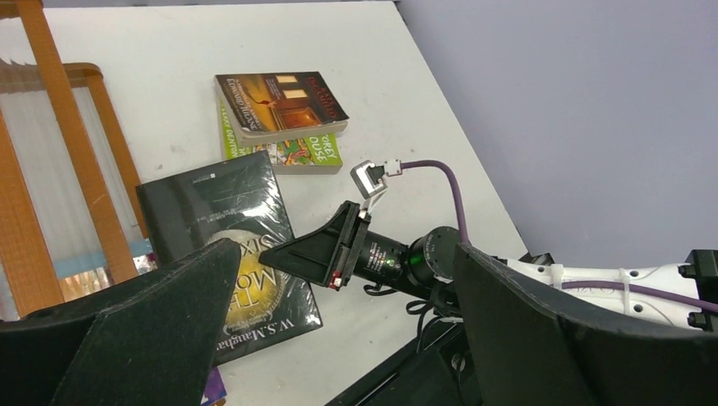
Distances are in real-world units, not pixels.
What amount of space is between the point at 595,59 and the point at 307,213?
1.935 ft

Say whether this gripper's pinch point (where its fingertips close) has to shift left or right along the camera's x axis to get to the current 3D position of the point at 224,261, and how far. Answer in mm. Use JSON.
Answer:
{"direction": "left", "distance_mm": 44}

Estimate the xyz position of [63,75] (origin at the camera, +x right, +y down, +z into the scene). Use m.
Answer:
(-0.296, -0.133, 0.365)

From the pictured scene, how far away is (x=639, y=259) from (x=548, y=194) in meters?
0.212

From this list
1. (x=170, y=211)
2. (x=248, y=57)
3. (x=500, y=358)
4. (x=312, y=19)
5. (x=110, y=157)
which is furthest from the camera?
(x=312, y=19)

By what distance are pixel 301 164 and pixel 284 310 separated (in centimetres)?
27.6

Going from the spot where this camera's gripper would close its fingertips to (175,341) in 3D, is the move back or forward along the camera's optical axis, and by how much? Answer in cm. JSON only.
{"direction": "back", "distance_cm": 5.1}

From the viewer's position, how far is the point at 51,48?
1.200 feet

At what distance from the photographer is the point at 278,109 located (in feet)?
1.988

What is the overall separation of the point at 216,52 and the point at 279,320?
1.591ft

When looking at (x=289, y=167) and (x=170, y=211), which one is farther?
(x=289, y=167)

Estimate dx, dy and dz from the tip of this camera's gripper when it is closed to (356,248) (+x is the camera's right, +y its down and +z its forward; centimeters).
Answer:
(0.4, 2.8, 25.6)

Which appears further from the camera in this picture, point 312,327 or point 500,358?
point 312,327

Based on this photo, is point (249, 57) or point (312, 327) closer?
point (312, 327)

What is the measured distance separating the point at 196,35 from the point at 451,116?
56.7cm

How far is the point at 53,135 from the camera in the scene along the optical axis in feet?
1.555

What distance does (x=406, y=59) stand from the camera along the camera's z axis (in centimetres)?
86.6

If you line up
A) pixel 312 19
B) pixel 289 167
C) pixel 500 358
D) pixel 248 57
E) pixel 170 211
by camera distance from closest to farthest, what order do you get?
1. pixel 500 358
2. pixel 170 211
3. pixel 289 167
4. pixel 248 57
5. pixel 312 19

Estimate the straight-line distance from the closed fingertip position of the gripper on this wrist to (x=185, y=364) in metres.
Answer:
0.069

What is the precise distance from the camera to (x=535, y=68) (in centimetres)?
74.7

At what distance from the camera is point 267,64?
2.229ft

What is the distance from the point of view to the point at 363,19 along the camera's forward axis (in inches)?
33.12

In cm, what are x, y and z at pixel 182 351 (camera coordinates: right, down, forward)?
(-4.9, 4.1, 10.2)

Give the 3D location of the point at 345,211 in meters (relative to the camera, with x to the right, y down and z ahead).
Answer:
(-0.013, 0.005, 0.415)

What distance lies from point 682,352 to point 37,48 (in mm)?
508

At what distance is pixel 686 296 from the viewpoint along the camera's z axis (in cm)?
33.5

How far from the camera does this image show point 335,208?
65.0 cm
